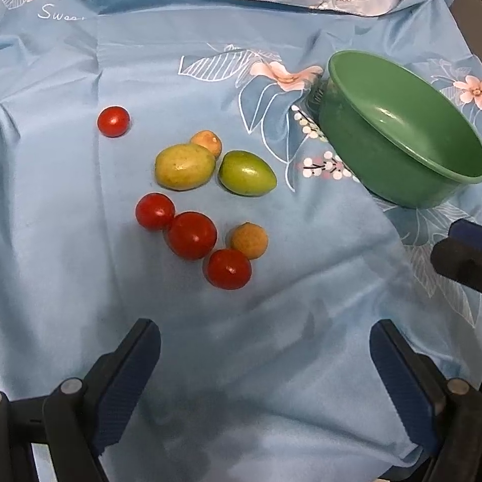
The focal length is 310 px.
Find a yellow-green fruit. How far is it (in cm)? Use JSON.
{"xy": [182, 165], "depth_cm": 20.6}
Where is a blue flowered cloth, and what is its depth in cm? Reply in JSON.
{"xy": [11, 267], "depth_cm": 15.0}
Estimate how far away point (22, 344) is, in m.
0.127
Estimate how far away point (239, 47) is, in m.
0.364
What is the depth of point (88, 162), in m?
0.213
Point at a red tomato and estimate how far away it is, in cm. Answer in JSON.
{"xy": [190, 236], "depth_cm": 18.6}
